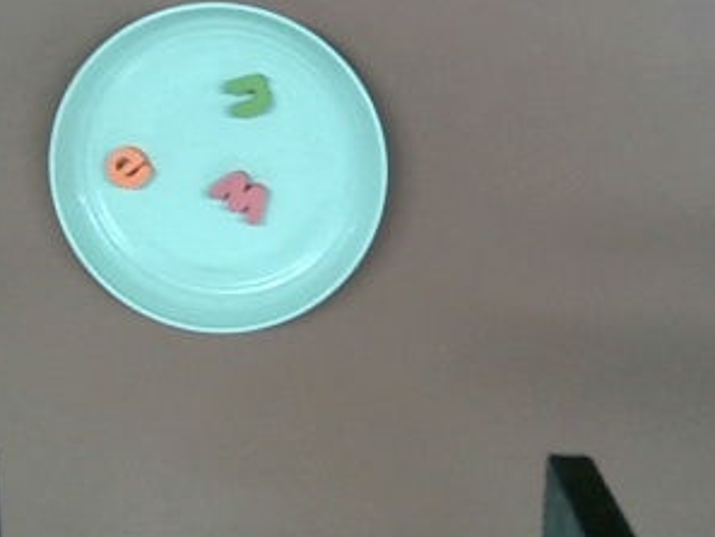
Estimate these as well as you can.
Operator: In the real world, how wide is the blue plate at (176, 251)?
(1) 12 cm
(2) 32 cm
(3) 20 cm
(4) 8 cm
Robot: (3) 20 cm
Operator: Range to the blue plate at (176, 251)?
(1) 84 cm
(2) 58 cm
Robot: (2) 58 cm
